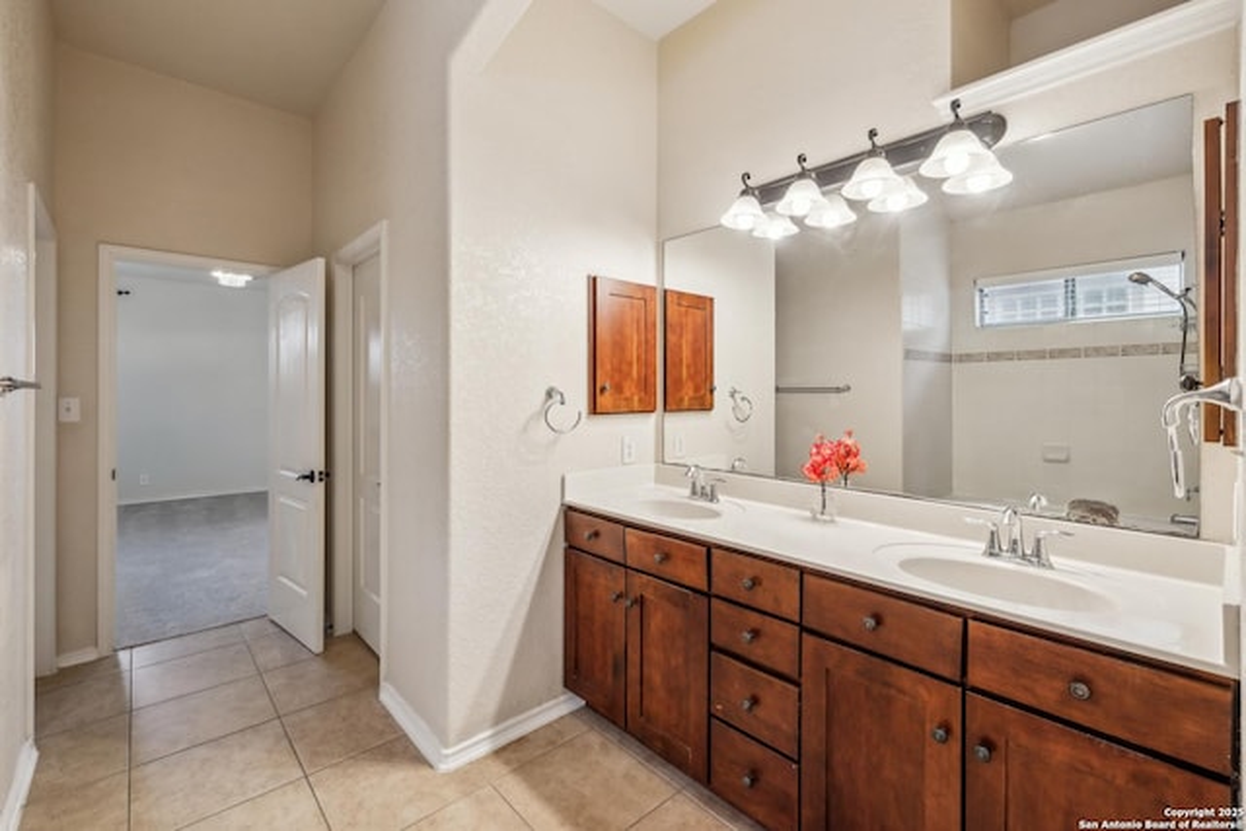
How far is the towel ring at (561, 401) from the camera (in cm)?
228.5
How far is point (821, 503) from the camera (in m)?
2.021
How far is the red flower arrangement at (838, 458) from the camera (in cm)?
197.0
